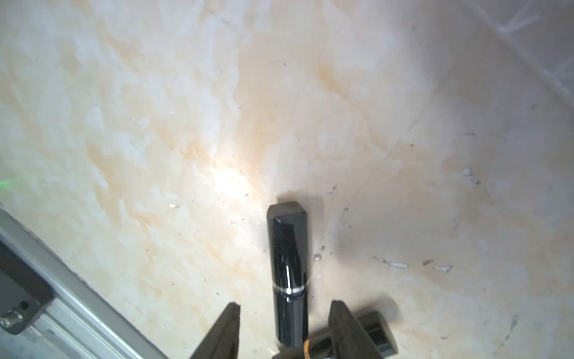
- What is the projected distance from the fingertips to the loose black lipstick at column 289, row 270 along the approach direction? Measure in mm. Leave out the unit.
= 9
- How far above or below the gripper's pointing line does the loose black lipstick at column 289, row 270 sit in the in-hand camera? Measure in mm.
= up by 12
